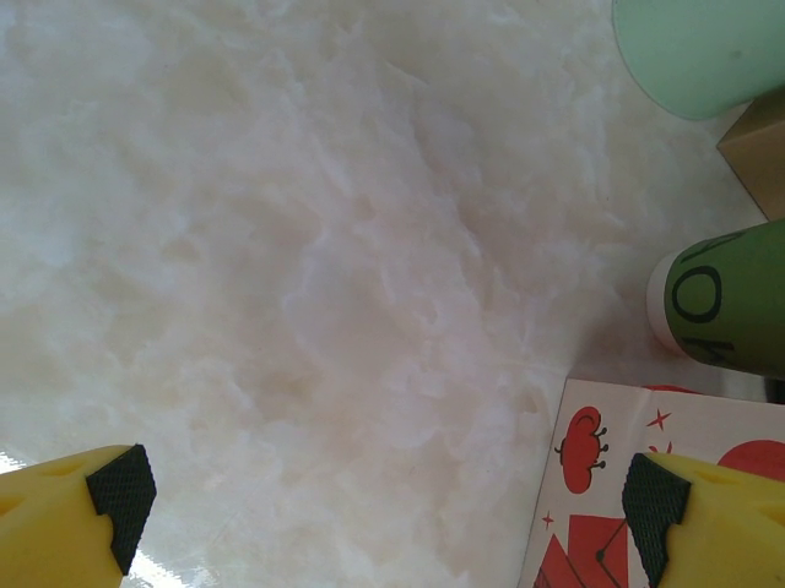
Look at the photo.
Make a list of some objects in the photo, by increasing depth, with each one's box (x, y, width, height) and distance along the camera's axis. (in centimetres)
1. red and white box: [519, 380, 266, 208]; 19.1 cm
2. green paper cup: [648, 219, 137, 160]; 21.2 cm
3. light green cup: [613, 0, 172, 119]; 23.4 cm
4. brown cardboard box: [718, 91, 67, 130]; 26.3 cm

